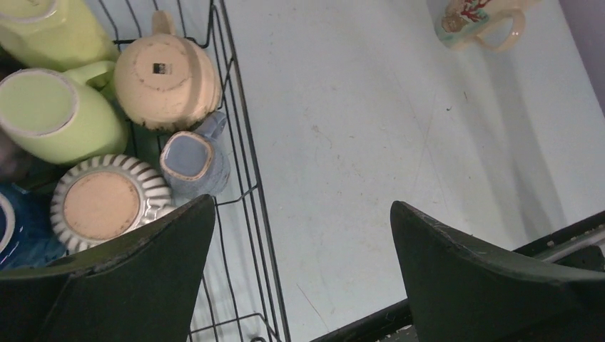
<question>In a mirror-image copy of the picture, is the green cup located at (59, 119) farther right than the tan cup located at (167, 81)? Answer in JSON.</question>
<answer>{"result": "yes"}</answer>
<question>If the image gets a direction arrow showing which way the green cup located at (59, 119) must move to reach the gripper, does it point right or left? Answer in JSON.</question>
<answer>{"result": "right"}</answer>
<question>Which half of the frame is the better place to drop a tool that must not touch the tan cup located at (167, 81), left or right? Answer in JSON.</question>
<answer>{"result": "right"}</answer>
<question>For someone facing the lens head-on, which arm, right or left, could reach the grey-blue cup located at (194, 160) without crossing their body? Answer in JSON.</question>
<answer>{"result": "right"}</answer>
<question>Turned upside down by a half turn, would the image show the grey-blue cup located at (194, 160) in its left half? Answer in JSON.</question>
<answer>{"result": "no"}</answer>
